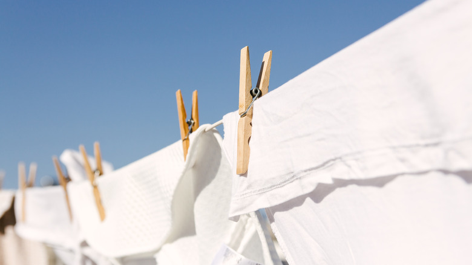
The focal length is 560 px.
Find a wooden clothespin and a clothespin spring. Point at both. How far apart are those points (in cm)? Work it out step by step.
Wooden clothespin: pixel (248, 103), depth ≈ 31.5 cm
Clothespin spring: pixel (255, 97), depth ≈ 31.3 cm
Difference in the image plane ≈ 0.5 cm
Depth difference = 31.5 - 31.3 = 0.2 cm
Distance = sqrt(difference in the image plane^2 + depth difference^2) = sqrt(0.5^2 + 0.2^2) = 0.5 cm
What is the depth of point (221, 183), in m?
0.383
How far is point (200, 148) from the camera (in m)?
0.389
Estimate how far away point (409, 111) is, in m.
0.239
